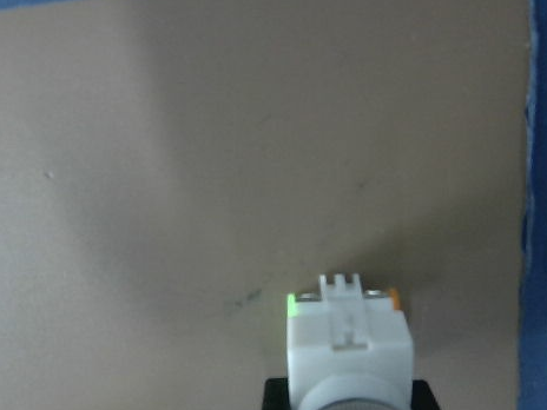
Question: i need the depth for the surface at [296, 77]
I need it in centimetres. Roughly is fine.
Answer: Maybe 14 centimetres.

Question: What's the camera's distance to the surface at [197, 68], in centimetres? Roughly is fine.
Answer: I'd say 14 centimetres.

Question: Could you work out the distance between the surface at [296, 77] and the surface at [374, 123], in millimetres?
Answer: About 23 millimetres.

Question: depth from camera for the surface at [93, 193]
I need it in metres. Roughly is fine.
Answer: It's about 0.15 metres away.

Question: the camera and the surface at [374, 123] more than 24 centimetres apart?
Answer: No

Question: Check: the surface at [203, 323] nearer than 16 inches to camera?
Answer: Yes

